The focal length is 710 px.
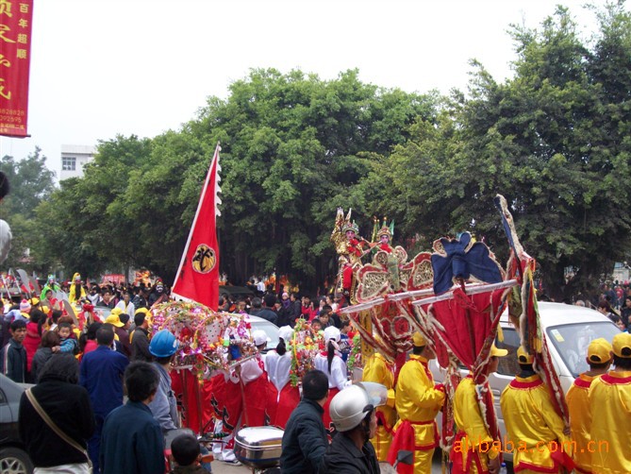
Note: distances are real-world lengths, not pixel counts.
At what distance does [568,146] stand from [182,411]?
11.1 meters

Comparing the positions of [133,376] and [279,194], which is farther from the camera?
[279,194]

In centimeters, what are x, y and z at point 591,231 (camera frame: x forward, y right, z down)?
(1526, 598, -11)

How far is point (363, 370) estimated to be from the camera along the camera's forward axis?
7.58m

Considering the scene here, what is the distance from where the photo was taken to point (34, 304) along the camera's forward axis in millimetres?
13597

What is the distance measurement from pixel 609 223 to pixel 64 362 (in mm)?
13117

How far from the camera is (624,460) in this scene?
197 inches

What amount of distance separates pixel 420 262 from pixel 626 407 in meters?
3.13

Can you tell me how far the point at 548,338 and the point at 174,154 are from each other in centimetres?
2082

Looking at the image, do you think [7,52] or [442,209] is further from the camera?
[442,209]

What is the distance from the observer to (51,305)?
13.7 metres

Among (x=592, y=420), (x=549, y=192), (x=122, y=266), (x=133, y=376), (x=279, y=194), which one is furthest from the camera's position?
(x=122, y=266)

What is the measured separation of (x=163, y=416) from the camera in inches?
213

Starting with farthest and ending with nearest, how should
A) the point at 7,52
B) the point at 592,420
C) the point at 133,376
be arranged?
the point at 7,52, the point at 592,420, the point at 133,376

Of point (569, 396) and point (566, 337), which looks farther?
point (566, 337)

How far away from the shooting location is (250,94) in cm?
2617

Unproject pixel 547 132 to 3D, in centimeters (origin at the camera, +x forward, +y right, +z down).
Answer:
(1625, 534, -240)

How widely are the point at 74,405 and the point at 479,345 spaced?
3.41m

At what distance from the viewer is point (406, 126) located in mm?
24638

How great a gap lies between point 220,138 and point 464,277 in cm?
1968

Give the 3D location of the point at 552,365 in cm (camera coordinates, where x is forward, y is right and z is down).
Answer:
(542, 182, 99)

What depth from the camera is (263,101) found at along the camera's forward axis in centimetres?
2595

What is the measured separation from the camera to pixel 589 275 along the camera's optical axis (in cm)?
1695
